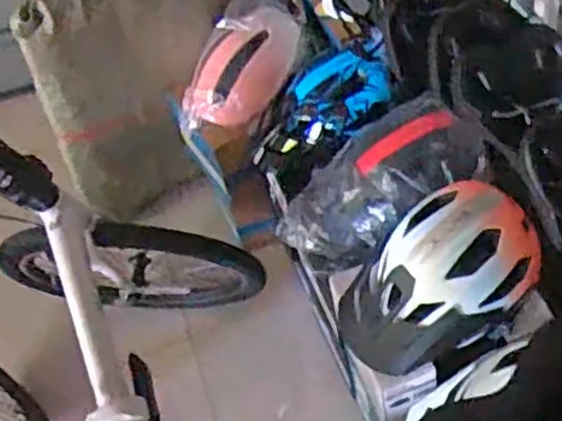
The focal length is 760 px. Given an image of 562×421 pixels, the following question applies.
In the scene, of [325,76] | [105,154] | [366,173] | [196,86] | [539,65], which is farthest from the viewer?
[105,154]

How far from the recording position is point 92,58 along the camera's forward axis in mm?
1519

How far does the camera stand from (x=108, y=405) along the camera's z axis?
1.003 m

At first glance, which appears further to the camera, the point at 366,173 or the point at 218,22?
the point at 218,22

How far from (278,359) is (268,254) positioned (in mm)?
234

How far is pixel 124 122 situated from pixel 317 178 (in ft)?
1.655

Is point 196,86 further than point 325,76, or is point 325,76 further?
point 196,86

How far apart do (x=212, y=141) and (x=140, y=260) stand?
0.866ft

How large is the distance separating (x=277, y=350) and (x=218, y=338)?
0.139m

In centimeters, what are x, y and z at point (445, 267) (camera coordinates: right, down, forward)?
(22.6, 7.8, 100.5)

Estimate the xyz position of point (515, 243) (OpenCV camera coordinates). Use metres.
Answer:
(0.324, 0.045, 1.003)

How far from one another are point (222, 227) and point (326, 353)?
388 mm

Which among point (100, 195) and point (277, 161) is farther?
point (100, 195)

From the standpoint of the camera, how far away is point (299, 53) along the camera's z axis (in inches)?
57.82

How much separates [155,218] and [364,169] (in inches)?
28.22

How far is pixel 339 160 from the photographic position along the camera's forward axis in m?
1.294

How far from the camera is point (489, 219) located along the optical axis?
98.5 centimetres

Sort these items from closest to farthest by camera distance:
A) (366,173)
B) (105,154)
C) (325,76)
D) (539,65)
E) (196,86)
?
(539,65)
(366,173)
(325,76)
(196,86)
(105,154)

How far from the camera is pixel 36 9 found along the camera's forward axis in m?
1.401

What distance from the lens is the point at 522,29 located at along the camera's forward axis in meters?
0.844

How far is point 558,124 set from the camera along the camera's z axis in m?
0.749

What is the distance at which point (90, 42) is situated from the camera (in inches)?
58.64

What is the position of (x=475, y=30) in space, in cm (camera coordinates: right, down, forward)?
(22.7, -20.9, 86.2)
